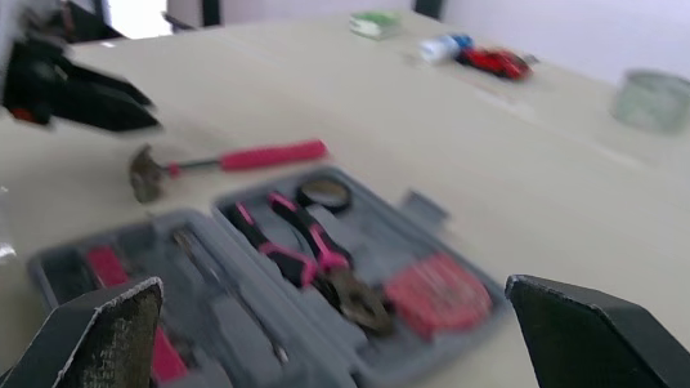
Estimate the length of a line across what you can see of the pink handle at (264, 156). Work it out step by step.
True size ≈ 10.0 cm
Edge pixels: (220, 163), (326, 148)
Size in the image = sqrt((326 - 220)^2 + (163 - 148)^2) = 107 px
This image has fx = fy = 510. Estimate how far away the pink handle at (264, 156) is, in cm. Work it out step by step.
Distance from the camera = focal length * true size / size in the image = 510 * 10.0 / 107 = 47.7 cm
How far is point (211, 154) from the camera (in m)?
0.475
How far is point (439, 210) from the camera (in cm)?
36.5
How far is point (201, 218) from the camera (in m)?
0.360
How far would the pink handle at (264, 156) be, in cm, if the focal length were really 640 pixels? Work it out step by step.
Distance from the camera = focal length * true size / size in the image = 640 * 10.0 / 107 = 59.8 cm
